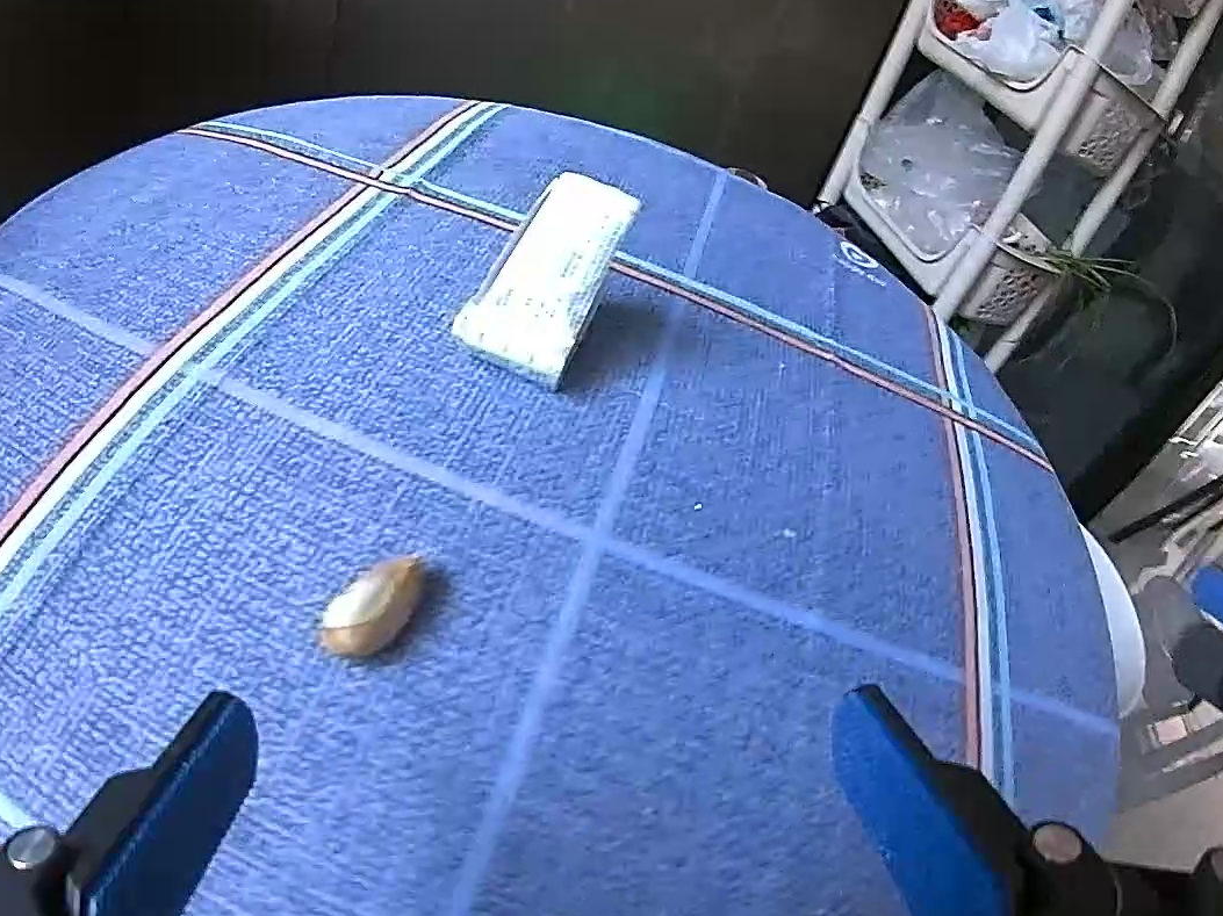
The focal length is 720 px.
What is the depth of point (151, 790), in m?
0.077
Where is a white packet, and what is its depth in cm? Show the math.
Position in the image: (549, 285)
Edges: (506, 249), (599, 297)
Size in the image = √((599 − 506)² + (297 − 249)²) = 105 px
Real size ≈ 3.7 cm
Depth = focal length × real size ÷ size in the image = 720 × 3.7 ÷ 105 = 25.4 cm
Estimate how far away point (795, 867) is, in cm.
16.8
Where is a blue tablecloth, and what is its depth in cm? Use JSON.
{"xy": [663, 650], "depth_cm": 20.3}
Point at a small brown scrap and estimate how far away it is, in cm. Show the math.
Position in the image: (373, 610)
Edges: (350, 582), (402, 633)
Size in the image = √((402 − 350)² + (633 − 582)²) = 73 px
Real size ≈ 1.9 cm
Depth = focal length × real size ÷ size in the image = 720 × 1.9 ÷ 73 = 18.7 cm
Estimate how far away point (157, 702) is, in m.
0.157
